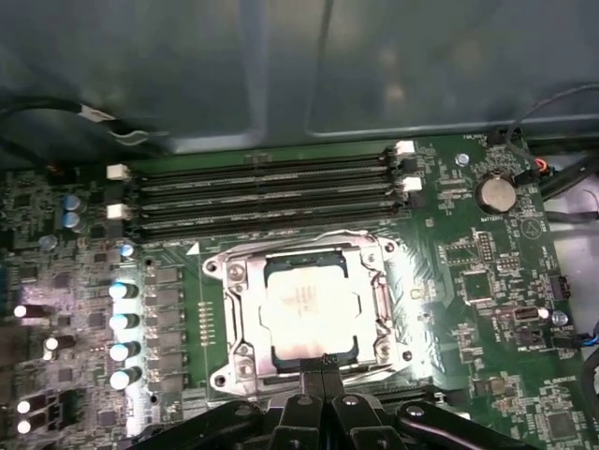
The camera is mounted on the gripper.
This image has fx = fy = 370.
What's the length of the vector from the cpu at pixel (308, 308) to the spot at (50, 48)? Report lengths in metres. 0.146
Looking at this photo, what's the depth of the spot at (50, 48)? Report lengths in metres. 0.123
distance camera the motherboard at pixel (487, 282)
Report lengths in metres. 0.201
Camera distance of the cpu at pixel (308, 308)? Report lengths in metres. 0.182
Determine whether the spot at (403, 370) is positioned at a distance of less than 0.1 m from the camera. Answer yes or no. No.
Need depth of the spot at (38, 170) from the camera. Report lengths in metres. 0.196
How far is it from the spot at (385, 413) over to the motherboard at pixel (487, 282)? Report lengths in metres. 0.123
